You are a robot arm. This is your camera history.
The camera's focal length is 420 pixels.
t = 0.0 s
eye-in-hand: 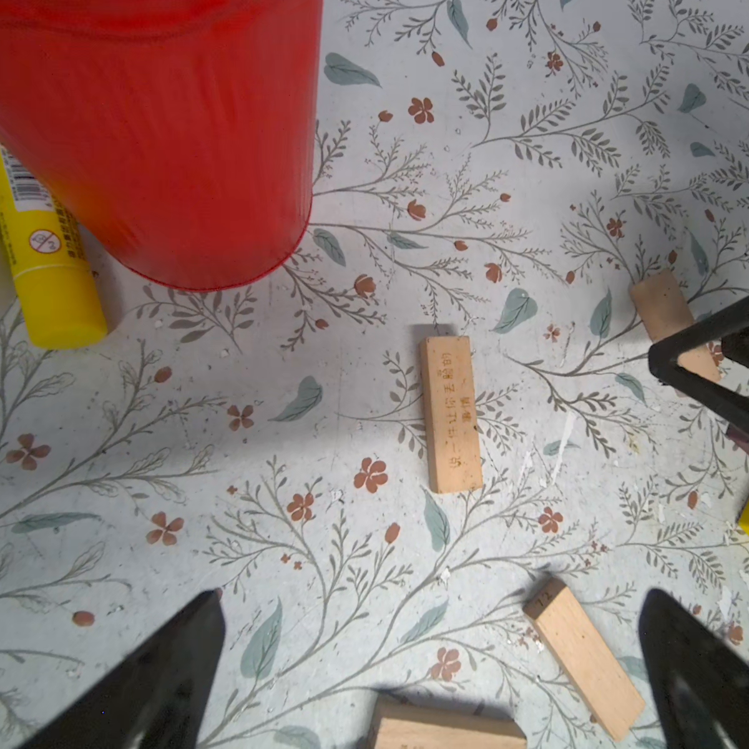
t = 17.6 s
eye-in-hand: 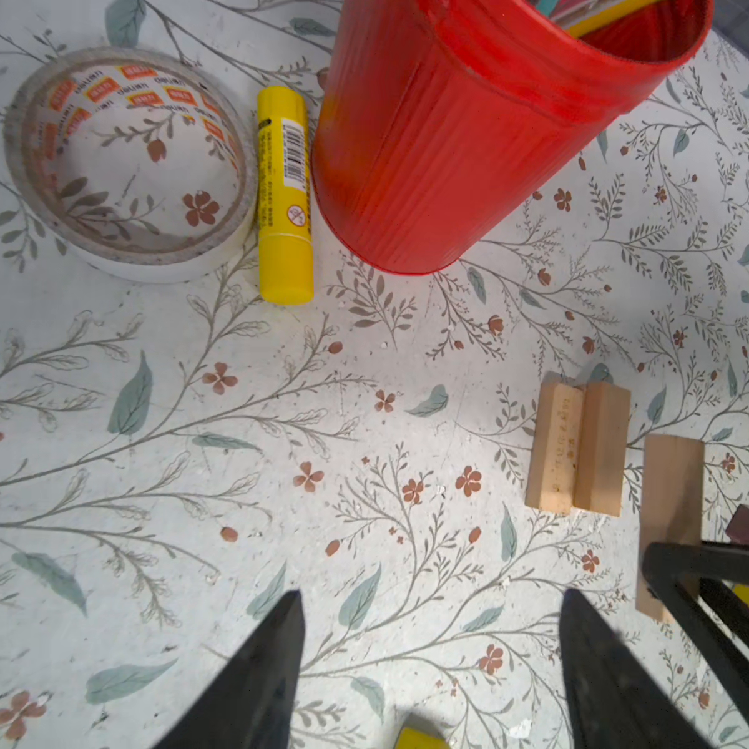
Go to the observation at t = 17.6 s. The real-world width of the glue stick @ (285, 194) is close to 0.02 m.
